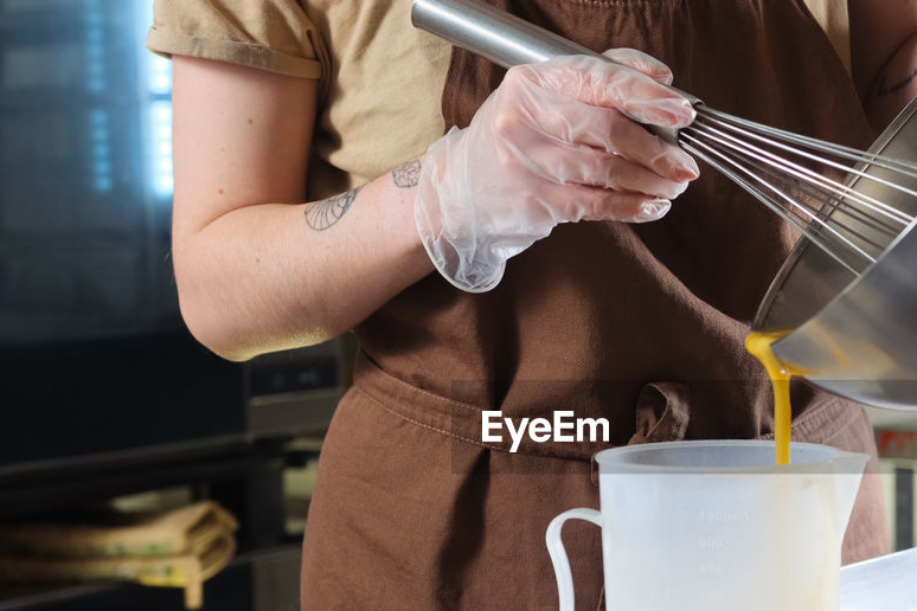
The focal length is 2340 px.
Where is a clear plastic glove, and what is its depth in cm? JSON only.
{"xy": [552, 161], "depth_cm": 131.2}
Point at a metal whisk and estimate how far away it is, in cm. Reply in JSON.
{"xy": [818, 182], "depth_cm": 128.5}
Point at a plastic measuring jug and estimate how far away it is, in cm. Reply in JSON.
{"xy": [717, 605], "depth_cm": 108.4}
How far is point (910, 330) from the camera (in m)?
1.082
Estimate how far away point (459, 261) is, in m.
1.392
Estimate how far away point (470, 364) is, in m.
1.463
